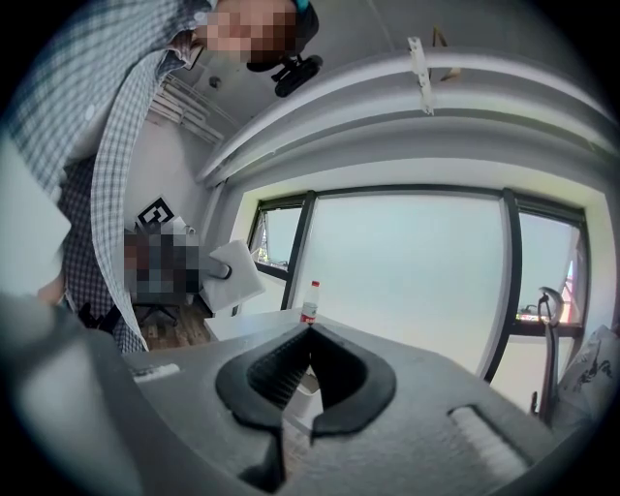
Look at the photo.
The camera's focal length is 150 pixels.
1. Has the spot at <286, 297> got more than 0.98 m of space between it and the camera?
Yes.
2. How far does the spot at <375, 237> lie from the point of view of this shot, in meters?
1.089 m.
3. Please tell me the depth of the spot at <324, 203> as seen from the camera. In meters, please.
1.436 m.
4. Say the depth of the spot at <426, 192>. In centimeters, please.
89.5 cm.
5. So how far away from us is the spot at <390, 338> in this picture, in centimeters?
86.0 cm.
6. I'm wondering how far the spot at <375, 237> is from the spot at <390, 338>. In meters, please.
0.756 m.
